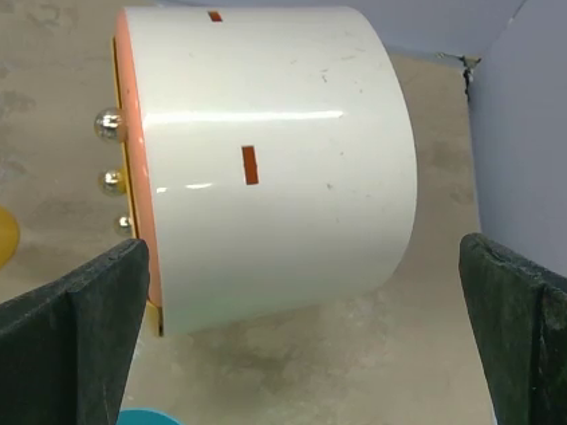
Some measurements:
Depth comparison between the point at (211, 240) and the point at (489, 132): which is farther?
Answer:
The point at (489, 132)
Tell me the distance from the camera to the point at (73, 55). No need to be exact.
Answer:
About 24in
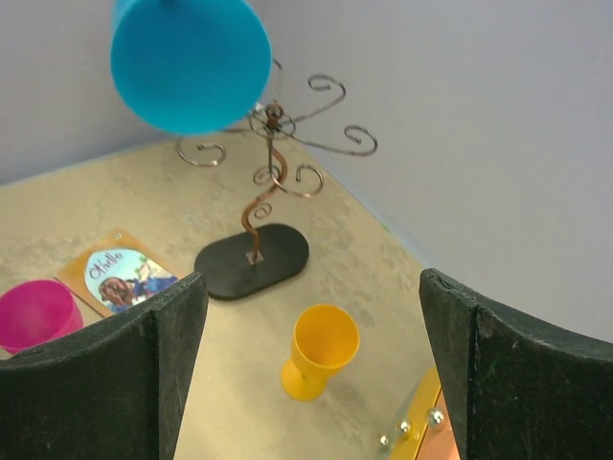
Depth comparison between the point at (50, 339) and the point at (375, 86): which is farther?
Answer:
The point at (375, 86)
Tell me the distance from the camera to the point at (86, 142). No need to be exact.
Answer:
About 31in
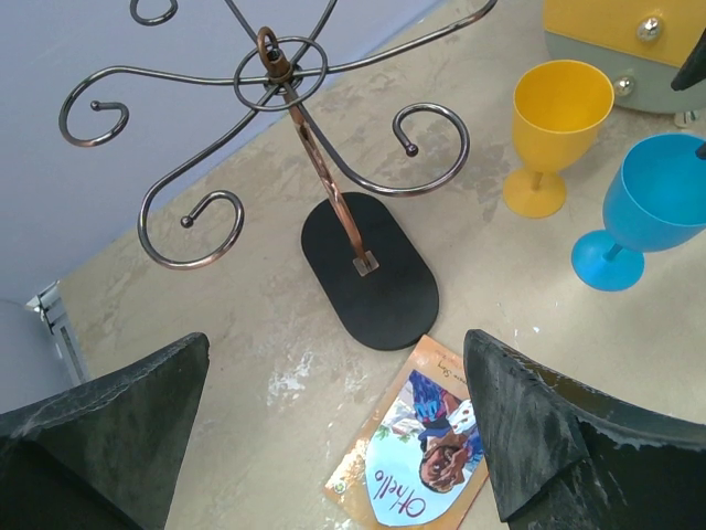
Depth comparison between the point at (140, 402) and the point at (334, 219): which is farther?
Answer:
The point at (334, 219)
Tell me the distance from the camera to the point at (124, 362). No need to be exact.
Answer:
About 22in
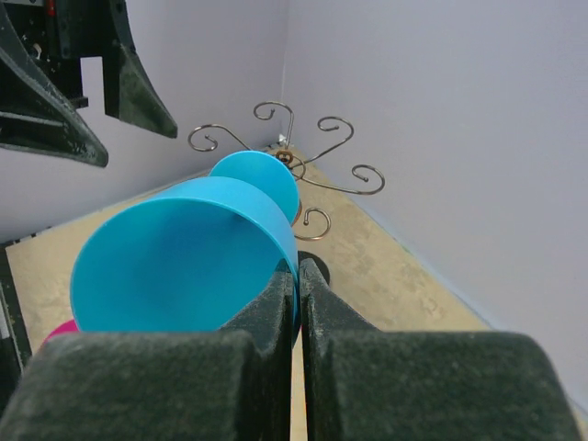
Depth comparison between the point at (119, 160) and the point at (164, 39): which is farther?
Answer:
The point at (119, 160)
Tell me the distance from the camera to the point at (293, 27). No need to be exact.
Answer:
About 33in
